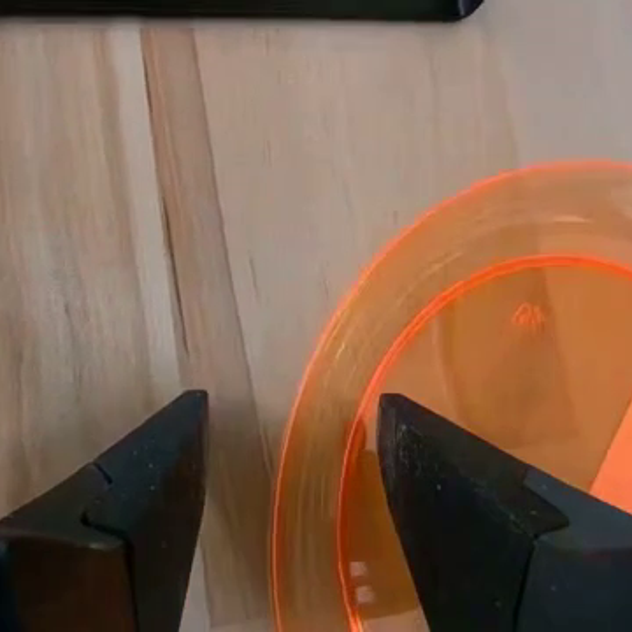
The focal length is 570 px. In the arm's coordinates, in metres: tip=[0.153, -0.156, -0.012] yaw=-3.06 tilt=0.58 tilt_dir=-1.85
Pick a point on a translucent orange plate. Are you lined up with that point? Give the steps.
Translucent orange plate: pixel (562, 387)
Spot straight below the gripper: (287, 420)
Error right in the image ~ 0.067 m
Error up in the image ~ 0.008 m
Image right, in the arm's axes = (cos(yaw), sin(yaw)) = (cos(-3.06), sin(-3.06)) = (-0.997, -0.082)
Image up, in the arm's axes = (-sin(yaw), cos(yaw)) = (0.082, -0.997)
Move = error right * image right + error up * image up = 0.067 * (-0.997, -0.082) + 0.008 * (0.082, -0.997) = (-0.066, -0.013) m
New position = tip + move = (0.153, -0.156) + (-0.066, -0.013) = (0.087, -0.169) m
Length of the move = sqrt((-0.066)**2 + (-0.013)**2) = 0.067 m
Lined up (within 0.02 m)? 0.067 >= 0.02, so no
